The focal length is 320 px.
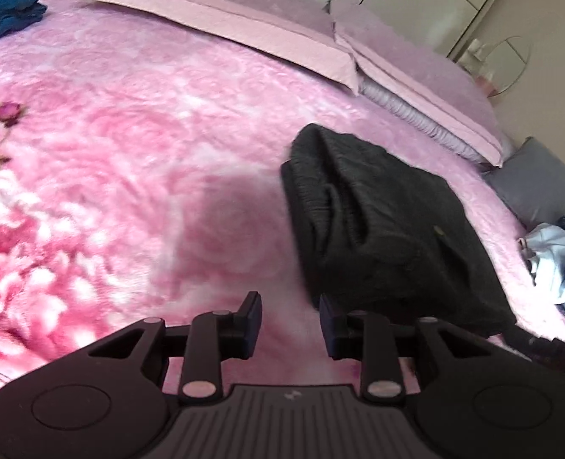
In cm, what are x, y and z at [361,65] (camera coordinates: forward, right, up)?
(76.4, 21.2, 44.4)

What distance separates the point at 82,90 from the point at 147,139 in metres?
0.13

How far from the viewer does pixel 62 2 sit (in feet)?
1.53

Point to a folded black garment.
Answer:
(383, 226)

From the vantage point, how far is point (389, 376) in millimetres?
65

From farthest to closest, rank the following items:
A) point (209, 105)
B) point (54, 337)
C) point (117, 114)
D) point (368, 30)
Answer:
point (368, 30) > point (209, 105) > point (117, 114) > point (54, 337)

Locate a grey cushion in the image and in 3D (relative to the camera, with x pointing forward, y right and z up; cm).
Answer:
(544,185), at (85.1, 94.8, 15.4)

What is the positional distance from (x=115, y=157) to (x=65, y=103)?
0.11 meters

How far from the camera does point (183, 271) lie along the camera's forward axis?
0.22 metres

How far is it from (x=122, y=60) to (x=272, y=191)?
1.102ft

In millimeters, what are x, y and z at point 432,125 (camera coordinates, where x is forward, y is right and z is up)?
(928, 493, 344)

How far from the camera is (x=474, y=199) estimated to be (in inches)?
30.07

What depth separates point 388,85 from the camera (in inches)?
31.95

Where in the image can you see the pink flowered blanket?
(128, 163)

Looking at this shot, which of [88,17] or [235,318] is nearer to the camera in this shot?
[235,318]

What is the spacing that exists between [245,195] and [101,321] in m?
0.18

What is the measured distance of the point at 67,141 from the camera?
0.24 meters

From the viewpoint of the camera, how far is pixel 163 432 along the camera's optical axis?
0.156ft

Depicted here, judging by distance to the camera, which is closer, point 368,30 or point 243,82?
point 243,82

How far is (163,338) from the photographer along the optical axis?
0.291 feet
